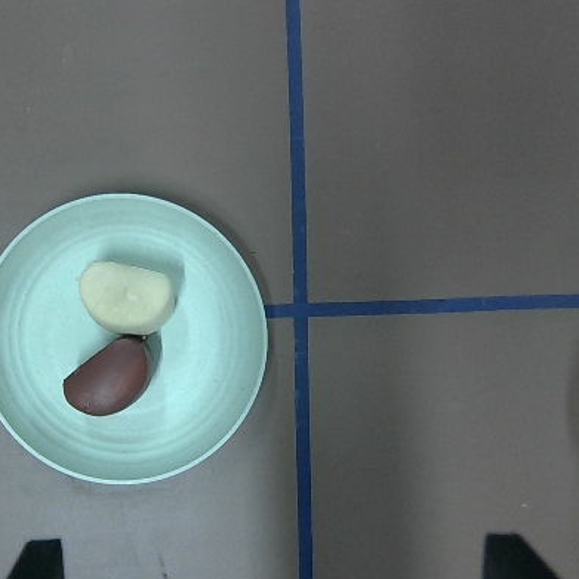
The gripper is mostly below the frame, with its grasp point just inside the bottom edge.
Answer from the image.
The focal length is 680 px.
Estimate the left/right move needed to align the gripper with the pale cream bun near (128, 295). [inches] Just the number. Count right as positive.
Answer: -2.8
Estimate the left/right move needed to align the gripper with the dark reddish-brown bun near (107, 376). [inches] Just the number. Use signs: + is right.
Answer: -3.3
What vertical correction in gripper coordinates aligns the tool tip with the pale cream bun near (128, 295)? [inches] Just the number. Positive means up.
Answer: 1.4
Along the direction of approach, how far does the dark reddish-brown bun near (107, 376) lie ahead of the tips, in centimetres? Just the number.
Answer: 29.1
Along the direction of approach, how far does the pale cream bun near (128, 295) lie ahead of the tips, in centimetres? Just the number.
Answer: 29.3
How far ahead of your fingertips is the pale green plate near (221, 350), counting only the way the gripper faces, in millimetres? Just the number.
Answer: 331
